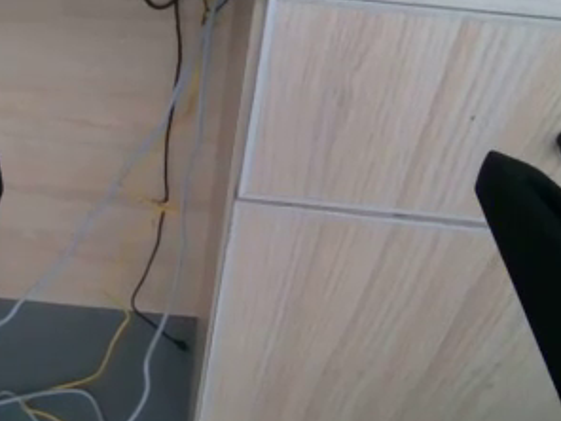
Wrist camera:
camera depth of point (160, 160) (centimeters): 101.1
point (489, 274) distance to camera (centimeters): 44.2
range point (283, 215) to point (160, 160) (centimeters): 64.5
point (398, 184) camera depth (centimeters): 38.8
estimated 3D distance, point (489, 274) to point (459, 183) (centimeters): 8.7
line length point (516, 325) to point (425, 54) (centimeters): 24.1
front-most of point (283, 215), point (425, 54): point (425, 54)
sensor-to-point (516, 325) distance (centimeters): 48.0
